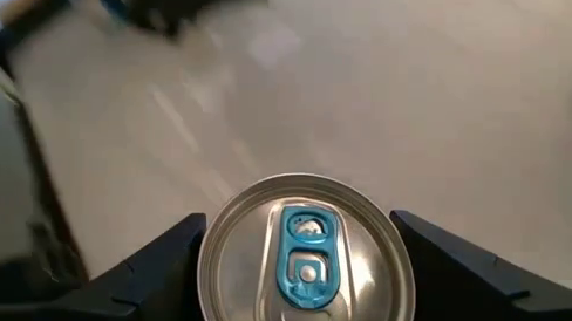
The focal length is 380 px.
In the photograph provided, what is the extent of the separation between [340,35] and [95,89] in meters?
0.34

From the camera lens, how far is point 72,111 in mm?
511

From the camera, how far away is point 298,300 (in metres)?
0.08

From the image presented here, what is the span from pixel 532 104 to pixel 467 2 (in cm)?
13.8

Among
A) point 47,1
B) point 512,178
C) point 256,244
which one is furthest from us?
point 47,1

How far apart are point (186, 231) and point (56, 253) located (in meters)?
0.37

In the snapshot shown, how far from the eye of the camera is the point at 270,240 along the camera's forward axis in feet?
0.30

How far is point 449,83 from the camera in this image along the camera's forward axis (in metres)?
0.39

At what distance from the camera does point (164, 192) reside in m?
0.42

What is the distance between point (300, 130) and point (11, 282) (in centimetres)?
37.8

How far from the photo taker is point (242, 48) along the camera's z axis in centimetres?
47.7

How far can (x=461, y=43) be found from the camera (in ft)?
1.32

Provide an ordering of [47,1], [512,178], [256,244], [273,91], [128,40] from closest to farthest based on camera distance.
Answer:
[256,244] < [512,178] < [273,91] < [128,40] < [47,1]

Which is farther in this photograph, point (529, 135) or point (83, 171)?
point (83, 171)

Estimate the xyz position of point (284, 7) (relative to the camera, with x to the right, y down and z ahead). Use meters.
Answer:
(-0.003, -0.196, 0.487)

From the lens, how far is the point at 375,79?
0.41m

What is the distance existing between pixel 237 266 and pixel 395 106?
0.34m

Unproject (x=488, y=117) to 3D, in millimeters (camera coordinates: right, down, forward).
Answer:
(188, -40, 363)

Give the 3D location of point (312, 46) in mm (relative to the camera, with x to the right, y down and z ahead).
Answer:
(30, -134, 449)

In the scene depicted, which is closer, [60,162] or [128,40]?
[60,162]

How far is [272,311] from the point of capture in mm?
84

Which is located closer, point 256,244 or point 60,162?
point 256,244

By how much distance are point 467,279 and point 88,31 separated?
650 mm
